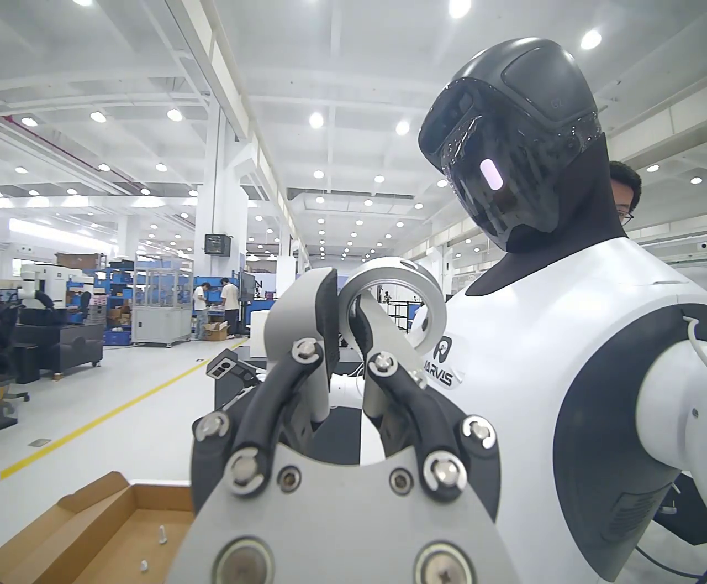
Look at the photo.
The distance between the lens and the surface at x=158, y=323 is 5.55 m.
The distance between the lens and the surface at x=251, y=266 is 7.72 m.
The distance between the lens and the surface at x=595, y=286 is 0.22 m.
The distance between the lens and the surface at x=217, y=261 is 5.85 m.
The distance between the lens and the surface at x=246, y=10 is 3.19 m.
